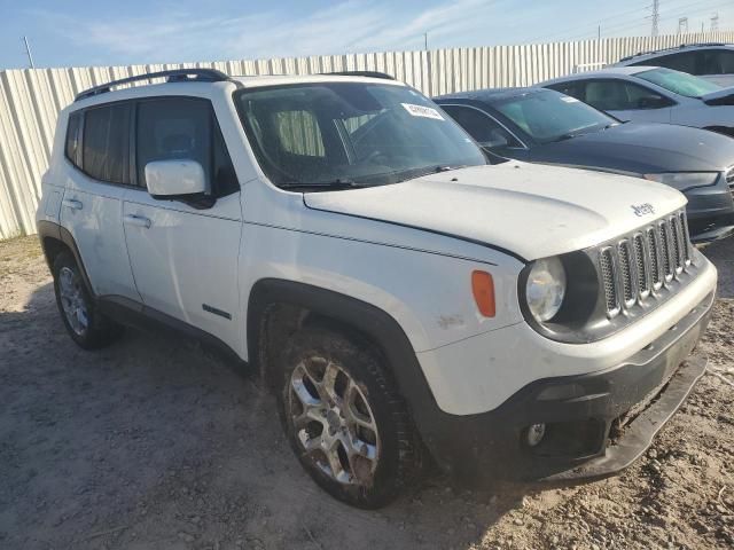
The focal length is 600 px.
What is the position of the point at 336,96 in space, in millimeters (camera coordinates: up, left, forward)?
(1020, 174, 3428)

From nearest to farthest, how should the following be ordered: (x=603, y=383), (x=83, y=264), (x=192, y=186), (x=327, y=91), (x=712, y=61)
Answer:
(x=603, y=383), (x=192, y=186), (x=327, y=91), (x=83, y=264), (x=712, y=61)

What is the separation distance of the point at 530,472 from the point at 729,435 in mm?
1473

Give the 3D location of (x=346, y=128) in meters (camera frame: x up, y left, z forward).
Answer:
(0.80, 0.11, 3.28)

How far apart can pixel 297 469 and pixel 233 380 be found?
1.20 m

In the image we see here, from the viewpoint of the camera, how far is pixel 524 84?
15203mm

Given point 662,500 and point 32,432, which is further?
point 32,432

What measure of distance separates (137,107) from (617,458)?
3.33 metres

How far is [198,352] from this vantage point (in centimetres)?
338

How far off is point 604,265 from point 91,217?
3.35 metres

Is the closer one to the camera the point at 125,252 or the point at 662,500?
the point at 662,500

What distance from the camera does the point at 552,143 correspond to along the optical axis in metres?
5.74

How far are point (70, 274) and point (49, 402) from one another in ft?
3.70

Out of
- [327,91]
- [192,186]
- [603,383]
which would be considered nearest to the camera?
[603,383]

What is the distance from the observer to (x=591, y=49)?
672 inches

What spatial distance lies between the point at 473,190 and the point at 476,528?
4.73ft

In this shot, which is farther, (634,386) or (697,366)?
(697,366)

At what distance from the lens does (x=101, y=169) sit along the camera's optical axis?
4.09m

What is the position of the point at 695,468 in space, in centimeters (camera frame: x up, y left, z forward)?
(-88, -150, 274)

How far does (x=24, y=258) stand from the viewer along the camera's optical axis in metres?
8.13

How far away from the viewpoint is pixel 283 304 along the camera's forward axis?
8.80ft

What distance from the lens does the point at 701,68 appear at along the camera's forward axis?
405 inches

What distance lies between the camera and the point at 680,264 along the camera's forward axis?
2.72 metres
